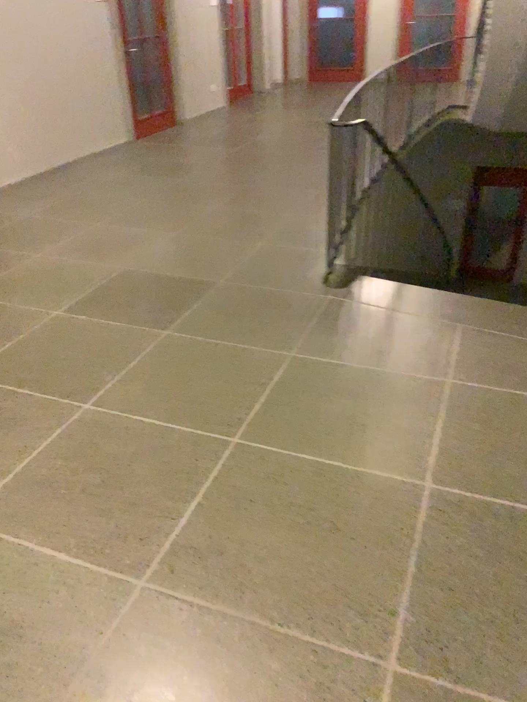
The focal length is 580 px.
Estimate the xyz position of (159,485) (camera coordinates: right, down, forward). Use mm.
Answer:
(-360, 496, 2037)

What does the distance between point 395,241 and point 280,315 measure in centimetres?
137

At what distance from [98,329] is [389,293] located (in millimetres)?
1610

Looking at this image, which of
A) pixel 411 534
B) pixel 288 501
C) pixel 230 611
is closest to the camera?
pixel 230 611

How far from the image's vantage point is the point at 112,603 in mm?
1633

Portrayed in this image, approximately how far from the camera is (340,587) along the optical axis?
166cm

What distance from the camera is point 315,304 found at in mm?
3227

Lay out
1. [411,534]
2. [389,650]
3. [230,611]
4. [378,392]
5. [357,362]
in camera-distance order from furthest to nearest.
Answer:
1. [357,362]
2. [378,392]
3. [411,534]
4. [230,611]
5. [389,650]

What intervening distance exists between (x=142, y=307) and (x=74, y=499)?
4.82 feet

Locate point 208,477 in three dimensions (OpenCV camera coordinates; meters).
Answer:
(-0.19, 0.47, 2.06)

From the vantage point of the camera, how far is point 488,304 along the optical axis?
3146 mm

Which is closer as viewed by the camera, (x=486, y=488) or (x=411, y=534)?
(x=411, y=534)

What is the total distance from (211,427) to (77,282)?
1.74 m

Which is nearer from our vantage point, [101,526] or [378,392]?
[101,526]

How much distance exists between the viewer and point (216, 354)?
2799 millimetres

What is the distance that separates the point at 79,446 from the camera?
2.23 metres

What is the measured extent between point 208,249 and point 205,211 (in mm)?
821

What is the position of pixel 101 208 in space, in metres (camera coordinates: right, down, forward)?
(-1.33, -1.11, 4.82)

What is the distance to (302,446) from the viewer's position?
2.19m

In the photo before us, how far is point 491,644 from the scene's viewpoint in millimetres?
1496

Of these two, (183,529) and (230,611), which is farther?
(183,529)

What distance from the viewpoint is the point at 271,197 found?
4.95 meters

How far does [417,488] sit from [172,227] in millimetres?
3006
